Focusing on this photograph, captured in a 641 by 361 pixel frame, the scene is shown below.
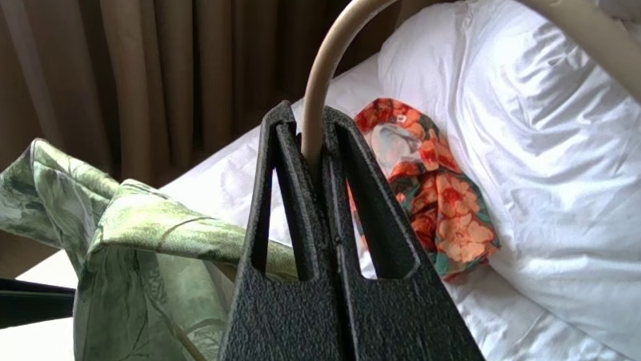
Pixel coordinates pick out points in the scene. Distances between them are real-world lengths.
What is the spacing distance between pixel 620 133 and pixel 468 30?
43.2 cm

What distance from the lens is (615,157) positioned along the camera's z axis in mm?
862

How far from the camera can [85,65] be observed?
1641mm

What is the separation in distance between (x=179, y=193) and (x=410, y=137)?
0.495 meters

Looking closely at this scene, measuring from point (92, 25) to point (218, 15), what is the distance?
0.417 metres

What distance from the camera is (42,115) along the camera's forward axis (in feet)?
5.275

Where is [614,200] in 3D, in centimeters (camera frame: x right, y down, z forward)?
(46.2, 2.9, 86.1)

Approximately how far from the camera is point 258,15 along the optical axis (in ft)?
6.092

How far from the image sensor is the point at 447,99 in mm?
1125

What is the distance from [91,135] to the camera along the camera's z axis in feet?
5.921

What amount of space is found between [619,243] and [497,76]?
1.139 ft

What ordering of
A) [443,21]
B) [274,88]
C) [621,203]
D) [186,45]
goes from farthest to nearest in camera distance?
[274,88], [186,45], [443,21], [621,203]

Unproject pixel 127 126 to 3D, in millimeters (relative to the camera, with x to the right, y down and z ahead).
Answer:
(-664, -183, 1703)

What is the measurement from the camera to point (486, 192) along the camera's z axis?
0.994 metres

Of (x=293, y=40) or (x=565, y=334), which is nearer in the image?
(x=565, y=334)

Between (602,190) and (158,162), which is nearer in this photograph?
(602,190)

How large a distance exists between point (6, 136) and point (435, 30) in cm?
140.8

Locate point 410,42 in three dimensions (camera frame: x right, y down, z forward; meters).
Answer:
(0.218, -0.338, 1.262)

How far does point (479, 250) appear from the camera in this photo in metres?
0.927

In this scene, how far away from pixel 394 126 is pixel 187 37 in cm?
86.1

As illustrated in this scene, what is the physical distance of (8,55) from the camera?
1.493 m

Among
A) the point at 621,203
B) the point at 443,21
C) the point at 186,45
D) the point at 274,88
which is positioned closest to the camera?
the point at 621,203

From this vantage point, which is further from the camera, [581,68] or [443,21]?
[443,21]
